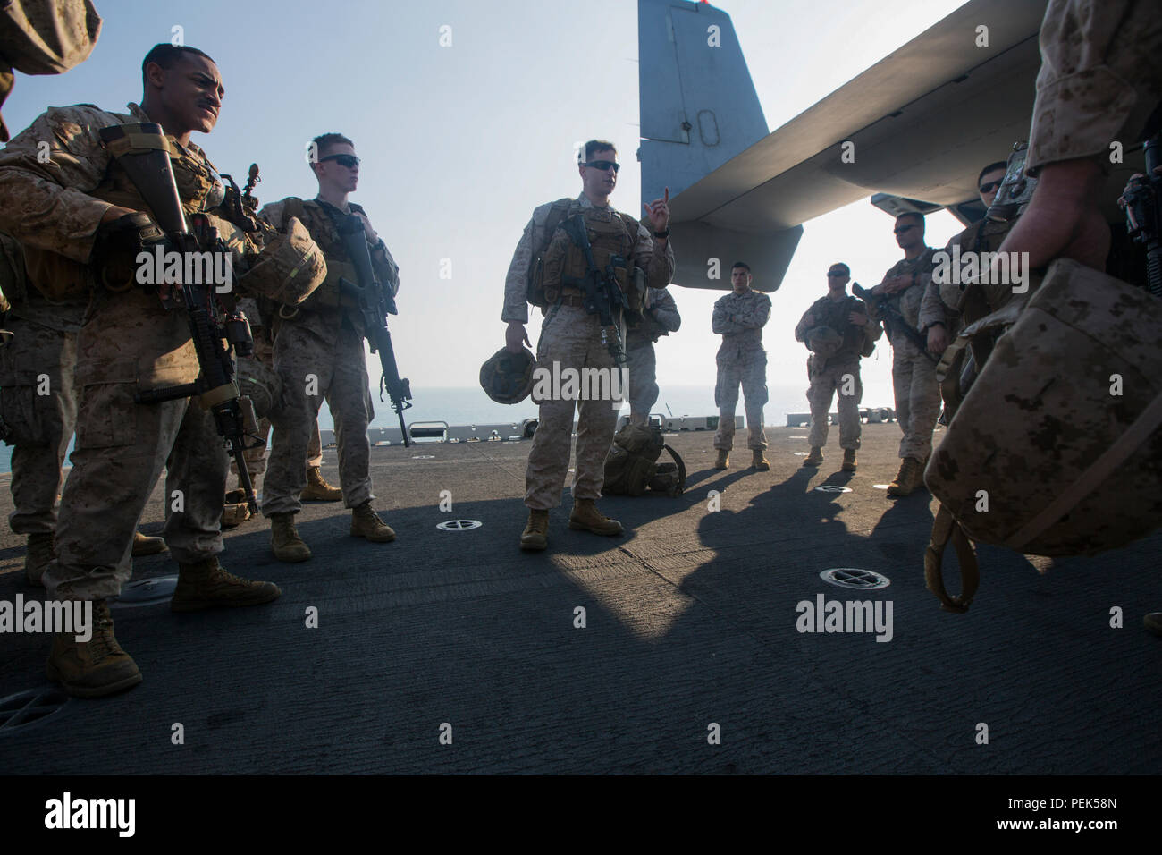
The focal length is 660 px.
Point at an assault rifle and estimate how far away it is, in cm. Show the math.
Location: (196, 298)
Endpoints: (143, 123), (255, 511)
Apparent size = √((255 - 143)² + (511 - 123)²) = 404 px
Real size ≈ 100.4 cm
Depth = focal length × real size / apparent size = 660 × 100.4 / 404 = 164.0 cm
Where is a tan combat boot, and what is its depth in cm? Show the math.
Location: (217, 588)
Endpoints: (173, 588), (282, 592)
Apparent size = √((282 - 173)² + (592 - 588)²) = 109 px
Real size ≈ 30.4 cm
Depth = focal length × real size / apparent size = 660 × 30.4 / 109 = 184.1 cm
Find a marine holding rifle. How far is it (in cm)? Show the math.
Location: (325, 351)
Endpoints: (305, 560), (340, 134)
Apparent size = √((340 - 305)² + (560 - 134)²) = 427 px
Real size ≈ 166.4 cm
Depth = focal length × real size / apparent size = 660 × 166.4 / 427 = 257.2 cm
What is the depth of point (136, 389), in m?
1.555
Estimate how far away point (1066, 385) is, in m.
1.058
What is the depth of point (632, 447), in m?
3.574
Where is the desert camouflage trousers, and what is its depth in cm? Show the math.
Location: (135, 448)
Endpoints: (114, 595), (147, 294)
Apparent size = √((147 - 114)² + (595 - 294)²) = 303 px
Real size ≈ 71.2 cm
Depth = focal length × real size / apparent size = 660 × 71.2 / 303 = 155.1 cm
